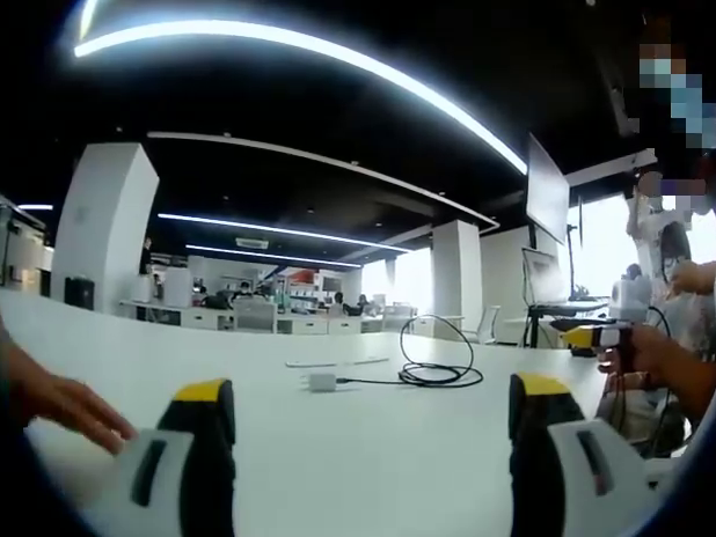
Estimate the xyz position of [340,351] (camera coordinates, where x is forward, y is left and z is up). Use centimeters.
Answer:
(81.7, 6.4, -28.9)

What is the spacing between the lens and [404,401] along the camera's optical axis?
37.3 cm

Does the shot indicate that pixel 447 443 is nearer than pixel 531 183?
Yes

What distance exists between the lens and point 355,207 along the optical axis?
4.988m

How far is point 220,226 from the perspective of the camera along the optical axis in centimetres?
555.9

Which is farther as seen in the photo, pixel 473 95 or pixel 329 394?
pixel 473 95

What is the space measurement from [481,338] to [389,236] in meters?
4.346

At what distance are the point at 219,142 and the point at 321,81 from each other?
171.9cm

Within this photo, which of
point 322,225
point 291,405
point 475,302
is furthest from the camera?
point 322,225

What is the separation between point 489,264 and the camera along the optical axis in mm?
6053

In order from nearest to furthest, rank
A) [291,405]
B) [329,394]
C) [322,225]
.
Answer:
[291,405] < [329,394] < [322,225]

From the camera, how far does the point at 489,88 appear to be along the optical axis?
1.819m

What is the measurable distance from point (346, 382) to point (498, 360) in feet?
1.557

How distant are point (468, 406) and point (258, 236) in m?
6.741

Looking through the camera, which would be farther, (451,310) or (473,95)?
(451,310)

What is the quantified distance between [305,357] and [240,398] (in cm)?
37.4

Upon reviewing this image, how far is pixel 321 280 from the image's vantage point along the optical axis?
265.88 inches

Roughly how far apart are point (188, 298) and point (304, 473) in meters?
2.584

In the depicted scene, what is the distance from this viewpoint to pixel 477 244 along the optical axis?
5281 millimetres

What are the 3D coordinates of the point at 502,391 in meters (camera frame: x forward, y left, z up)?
(0.357, -0.270, -0.233)

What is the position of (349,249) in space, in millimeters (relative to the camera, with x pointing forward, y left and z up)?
(6982, 250, 548)

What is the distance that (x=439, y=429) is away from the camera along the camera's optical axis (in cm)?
25.9

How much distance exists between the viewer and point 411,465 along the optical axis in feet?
0.602
